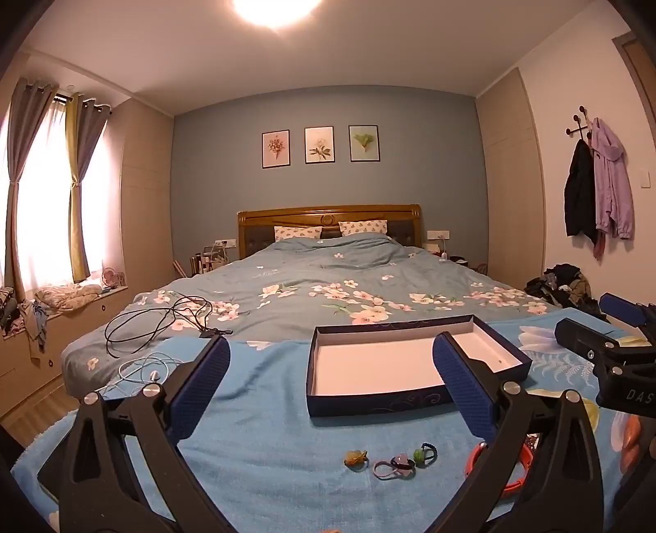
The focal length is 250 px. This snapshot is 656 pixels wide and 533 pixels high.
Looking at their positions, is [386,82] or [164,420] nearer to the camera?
[164,420]

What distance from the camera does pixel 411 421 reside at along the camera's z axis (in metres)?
0.225

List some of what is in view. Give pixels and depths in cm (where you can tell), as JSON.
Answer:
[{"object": "amber ring", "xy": [355, 458]}, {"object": "blue blanket", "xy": [254, 430], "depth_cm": 21.7}]

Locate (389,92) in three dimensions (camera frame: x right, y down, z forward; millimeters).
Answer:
(634, -1851, 2217)

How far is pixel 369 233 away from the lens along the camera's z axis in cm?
217.7

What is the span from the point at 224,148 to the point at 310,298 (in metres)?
2.373

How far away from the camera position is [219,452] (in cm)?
17.6

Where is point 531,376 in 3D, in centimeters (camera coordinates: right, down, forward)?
(28.2, 15.8, 24.4)

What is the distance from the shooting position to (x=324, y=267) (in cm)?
141.3

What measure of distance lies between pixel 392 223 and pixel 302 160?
108.3 cm

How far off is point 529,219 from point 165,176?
3.759 meters

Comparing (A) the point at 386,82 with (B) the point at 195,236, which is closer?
(A) the point at 386,82

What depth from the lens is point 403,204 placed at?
2.409 meters

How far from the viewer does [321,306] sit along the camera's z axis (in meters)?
0.714

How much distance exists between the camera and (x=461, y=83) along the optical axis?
191.8 centimetres

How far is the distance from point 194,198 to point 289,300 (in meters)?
2.358

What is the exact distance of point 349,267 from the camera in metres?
1.476
